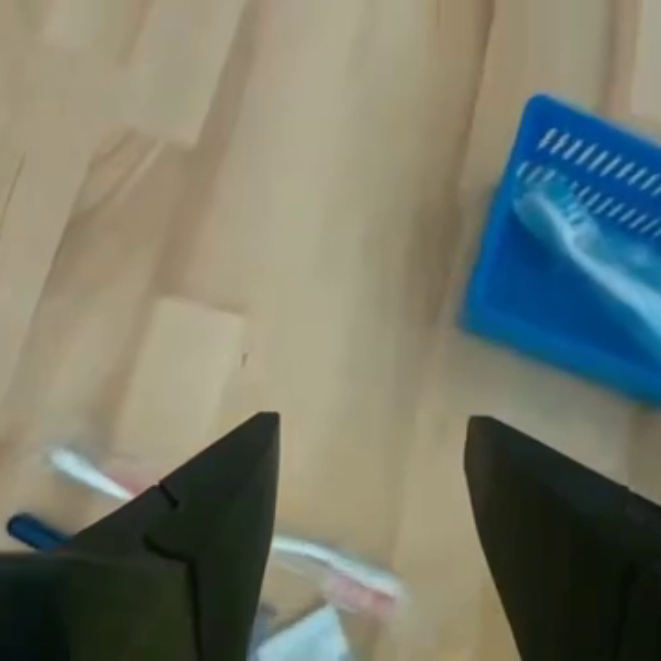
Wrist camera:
The alignment correction needed for the wrapped toothbrush at <300, 559> in the tool frame is 2.4 cm to the left and 13.0 cm down.
The gripper's remaining advance to be level with the wrapped toothbrush at <300, 559> is 11.5 cm.
